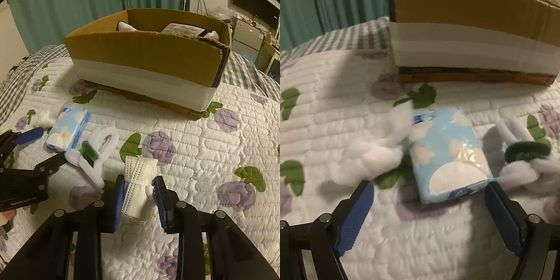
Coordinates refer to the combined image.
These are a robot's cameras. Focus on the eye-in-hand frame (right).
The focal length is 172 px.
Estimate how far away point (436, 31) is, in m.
0.13
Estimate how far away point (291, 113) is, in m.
0.14
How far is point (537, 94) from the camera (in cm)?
18.1
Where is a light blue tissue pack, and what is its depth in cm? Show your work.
Position in the image: (448, 153)
Opposite edges: (411, 161), (481, 143)
Size in pixels = sqrt((481 - 411)^2 + (161 - 143)^2) = 72 px
Physical size ≈ 5.2 cm
Depth = focal length * physical size / size in pixels = 172 * 5.2 / 72 = 12.4 cm
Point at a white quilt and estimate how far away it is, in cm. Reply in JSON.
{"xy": [319, 118], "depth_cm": 14.8}
